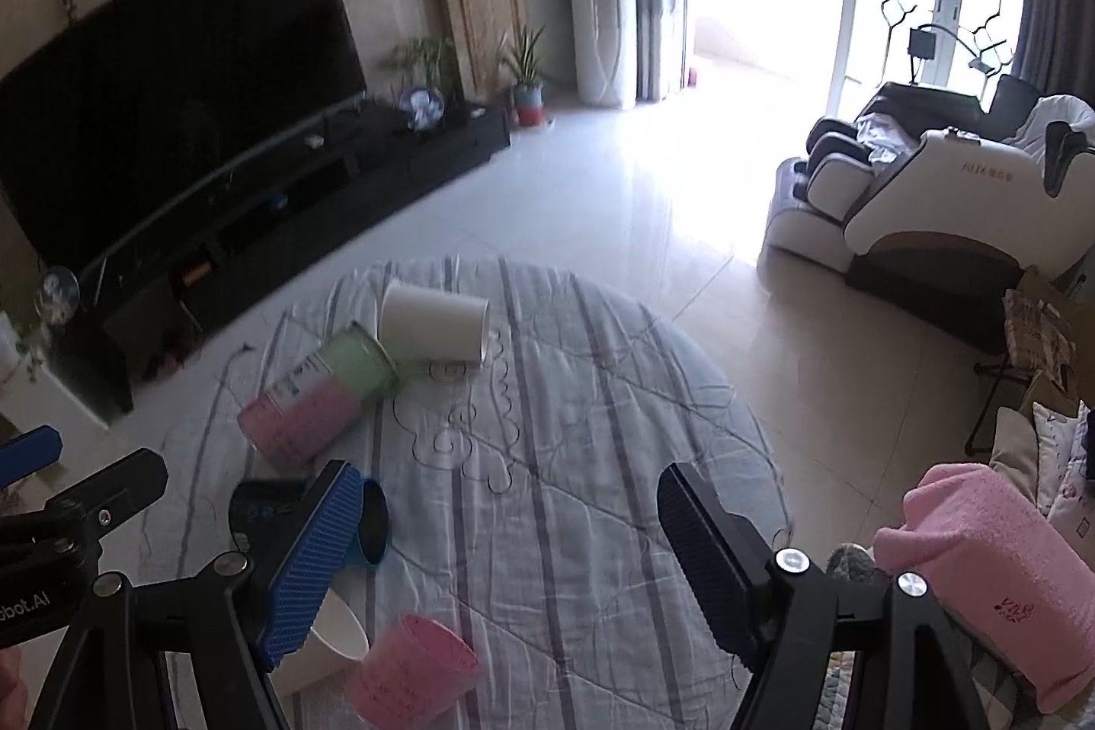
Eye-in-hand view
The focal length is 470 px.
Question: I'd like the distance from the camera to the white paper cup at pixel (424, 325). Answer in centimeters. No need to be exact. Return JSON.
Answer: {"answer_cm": 38}

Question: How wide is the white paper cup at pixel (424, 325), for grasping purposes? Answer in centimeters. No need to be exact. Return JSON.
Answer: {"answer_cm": 6}

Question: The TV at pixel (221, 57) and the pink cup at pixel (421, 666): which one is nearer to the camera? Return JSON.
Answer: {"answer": "pink cup"}

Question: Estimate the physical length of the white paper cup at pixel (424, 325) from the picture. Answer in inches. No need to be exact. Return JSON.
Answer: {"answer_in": 4}

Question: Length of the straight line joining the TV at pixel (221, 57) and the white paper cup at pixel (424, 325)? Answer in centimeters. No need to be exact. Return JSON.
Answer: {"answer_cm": 157}

